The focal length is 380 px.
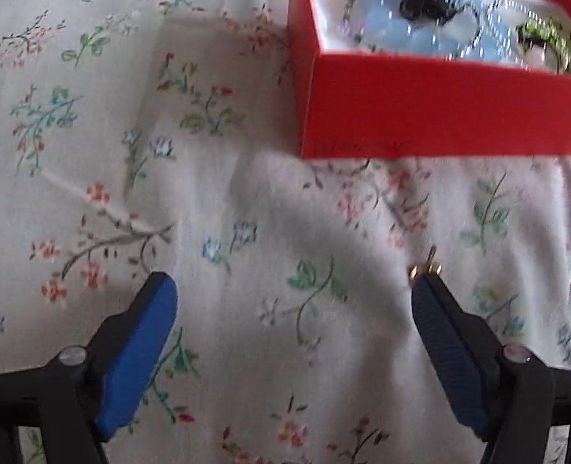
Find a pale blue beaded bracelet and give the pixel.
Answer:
(406, 29)

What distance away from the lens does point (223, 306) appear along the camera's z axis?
0.133m

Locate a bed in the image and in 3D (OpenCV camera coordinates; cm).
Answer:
[60, 100], at (-11.1, -6.1, 15.4)

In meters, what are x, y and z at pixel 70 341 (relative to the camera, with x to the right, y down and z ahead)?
(-0.077, 0.042, 0.119)

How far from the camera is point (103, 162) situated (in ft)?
0.474

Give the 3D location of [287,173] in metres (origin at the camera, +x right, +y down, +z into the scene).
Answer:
(0.001, -0.023, 0.150)

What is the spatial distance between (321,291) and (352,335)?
0.065 ft

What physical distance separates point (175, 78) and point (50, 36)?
0.314 ft

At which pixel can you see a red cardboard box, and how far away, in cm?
(456, 100), 12.3 cm

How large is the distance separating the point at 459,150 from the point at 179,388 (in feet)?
0.487

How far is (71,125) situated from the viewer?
0.491 feet

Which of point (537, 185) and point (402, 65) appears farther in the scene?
point (537, 185)

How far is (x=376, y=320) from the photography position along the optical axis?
0.135m

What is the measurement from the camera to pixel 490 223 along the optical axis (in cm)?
14.9

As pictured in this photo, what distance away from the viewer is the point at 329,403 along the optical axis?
122 millimetres

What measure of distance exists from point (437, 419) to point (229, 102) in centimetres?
15.5

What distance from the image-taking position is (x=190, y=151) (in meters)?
0.148

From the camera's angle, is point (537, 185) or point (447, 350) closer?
point (447, 350)

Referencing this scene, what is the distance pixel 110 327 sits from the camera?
8.7 centimetres

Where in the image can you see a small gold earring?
(424,270)

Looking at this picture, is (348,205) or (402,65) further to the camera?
(348,205)
